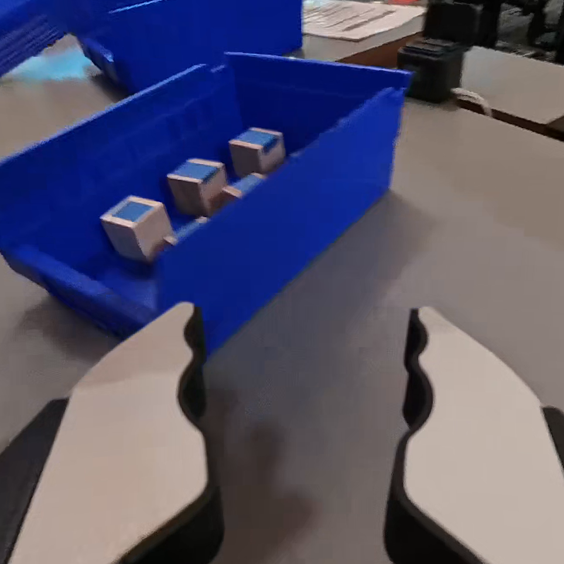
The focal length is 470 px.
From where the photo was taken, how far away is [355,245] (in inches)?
16.02

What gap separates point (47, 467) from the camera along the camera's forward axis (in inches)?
3.00

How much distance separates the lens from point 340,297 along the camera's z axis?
0.359m

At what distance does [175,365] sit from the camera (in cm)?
10.1

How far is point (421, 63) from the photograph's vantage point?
0.593 metres

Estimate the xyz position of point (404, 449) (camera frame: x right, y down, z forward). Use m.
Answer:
(0.022, 0.030, 0.078)

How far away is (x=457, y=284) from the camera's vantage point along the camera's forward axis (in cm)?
34.9

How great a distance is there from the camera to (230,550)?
0.741 feet

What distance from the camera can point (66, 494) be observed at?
7.1 centimetres

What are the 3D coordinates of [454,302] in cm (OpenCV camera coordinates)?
(12.6, 1.8, 33.5)

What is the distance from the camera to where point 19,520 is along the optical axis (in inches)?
2.65

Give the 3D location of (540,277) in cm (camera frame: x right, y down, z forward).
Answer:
(19.3, -0.1, 34.2)
